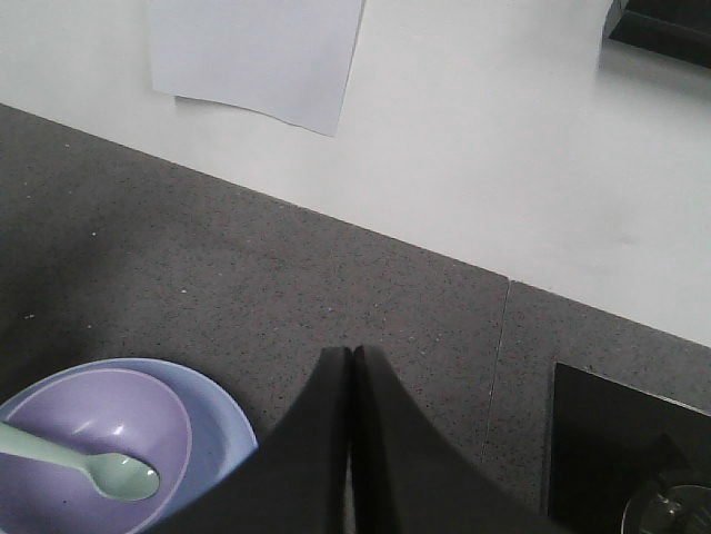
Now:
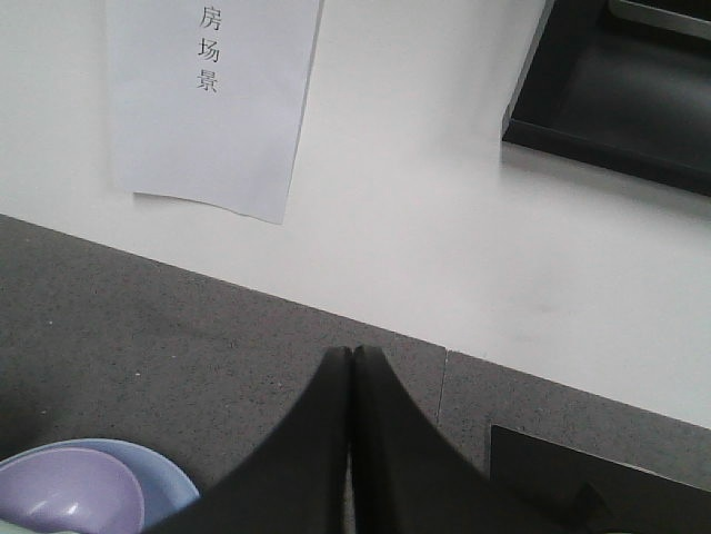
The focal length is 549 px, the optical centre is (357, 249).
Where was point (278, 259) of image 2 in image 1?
[329, 175]
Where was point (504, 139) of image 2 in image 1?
[612, 37]
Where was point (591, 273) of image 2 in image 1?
[689, 202]
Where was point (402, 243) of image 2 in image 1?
[469, 161]
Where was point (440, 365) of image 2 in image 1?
[501, 296]
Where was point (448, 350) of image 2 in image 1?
[510, 280]
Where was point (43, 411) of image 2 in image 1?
[89, 325]
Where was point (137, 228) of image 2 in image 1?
[179, 136]
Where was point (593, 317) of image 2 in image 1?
[683, 252]
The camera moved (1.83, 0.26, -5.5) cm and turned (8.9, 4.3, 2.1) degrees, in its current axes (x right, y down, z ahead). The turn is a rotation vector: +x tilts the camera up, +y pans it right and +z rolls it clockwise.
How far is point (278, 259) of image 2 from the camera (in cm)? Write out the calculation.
Same point in image 1: (329, 175)
Lens distortion: small
Corrected for the turn = (329, 175) rotated by (-8.9, -4.3, -2.1) degrees = (287, 262)
Parallax in x = 287 - 278 = 9 px, too small to triangulate
Estimated depth ≈ 69.7 cm
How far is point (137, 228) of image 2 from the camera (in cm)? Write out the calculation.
Same point in image 1: (179, 136)
Lens distortion: small
Corrected for the turn = (179, 136) rotated by (-8.9, -4.3, -2.1) degrees = (134, 228)
Parallax in x = 134 - 137 = -3 px, too small to triangulate
Estimated depth ≈ 72.3 cm
